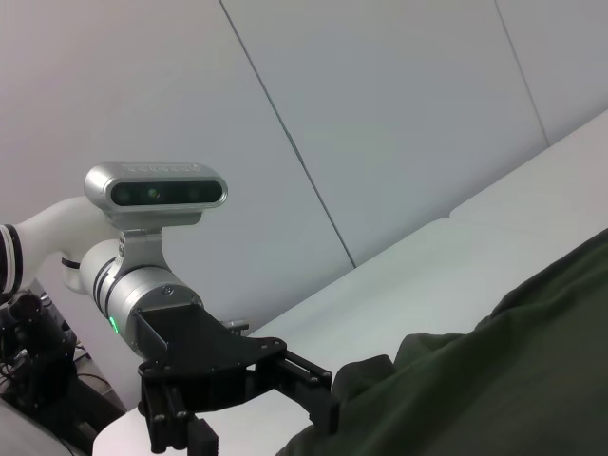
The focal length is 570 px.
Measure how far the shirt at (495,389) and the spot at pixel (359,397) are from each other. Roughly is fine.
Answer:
Roughly 0.12 meters.
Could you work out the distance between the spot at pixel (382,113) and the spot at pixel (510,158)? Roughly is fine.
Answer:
Somewhere around 0.24 meters.
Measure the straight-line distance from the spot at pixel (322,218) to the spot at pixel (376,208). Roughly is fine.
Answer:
0.09 meters
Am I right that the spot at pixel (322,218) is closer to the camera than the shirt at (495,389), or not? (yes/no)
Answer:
no
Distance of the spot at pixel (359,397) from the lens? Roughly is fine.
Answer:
Close to 0.53 meters.
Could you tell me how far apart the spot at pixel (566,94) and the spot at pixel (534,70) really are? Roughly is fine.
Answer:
About 0.07 meters, straight-line.
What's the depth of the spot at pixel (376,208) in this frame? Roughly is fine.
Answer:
Looks like 0.88 meters.
